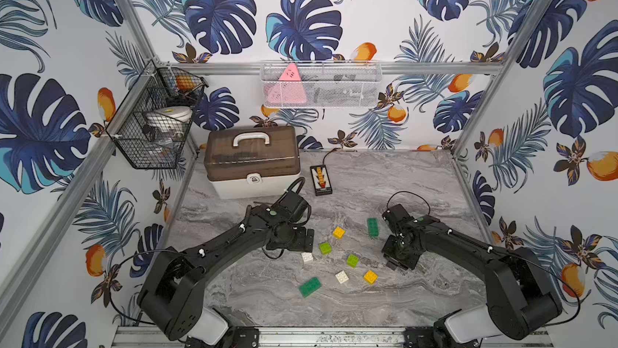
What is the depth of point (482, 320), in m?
0.534
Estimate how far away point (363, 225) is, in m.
0.997
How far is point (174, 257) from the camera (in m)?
0.455
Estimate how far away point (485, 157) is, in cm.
107.5
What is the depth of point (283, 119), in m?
1.150
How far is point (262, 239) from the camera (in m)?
0.576
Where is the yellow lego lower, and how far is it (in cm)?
(370, 277), 86.6 cm
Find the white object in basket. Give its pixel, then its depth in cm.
(174, 117), 81.3 cm
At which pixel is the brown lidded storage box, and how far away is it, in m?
(240, 162), 0.901 m
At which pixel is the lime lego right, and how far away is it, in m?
(353, 260), 0.902 m
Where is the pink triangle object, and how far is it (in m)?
(289, 90), 0.905 m
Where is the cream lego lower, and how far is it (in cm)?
(341, 276), 86.1 cm
